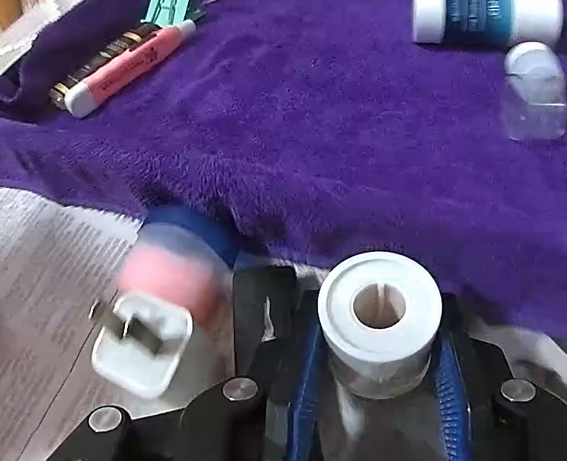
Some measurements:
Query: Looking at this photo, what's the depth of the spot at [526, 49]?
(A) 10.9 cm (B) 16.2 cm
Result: B
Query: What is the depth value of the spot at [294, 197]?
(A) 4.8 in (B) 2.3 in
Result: A
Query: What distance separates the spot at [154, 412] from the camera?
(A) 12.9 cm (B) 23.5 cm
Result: A
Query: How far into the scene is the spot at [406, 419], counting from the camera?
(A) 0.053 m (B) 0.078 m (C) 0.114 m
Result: C
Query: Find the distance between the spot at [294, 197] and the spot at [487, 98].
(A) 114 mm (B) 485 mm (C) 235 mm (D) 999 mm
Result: A
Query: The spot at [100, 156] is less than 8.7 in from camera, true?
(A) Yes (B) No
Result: A
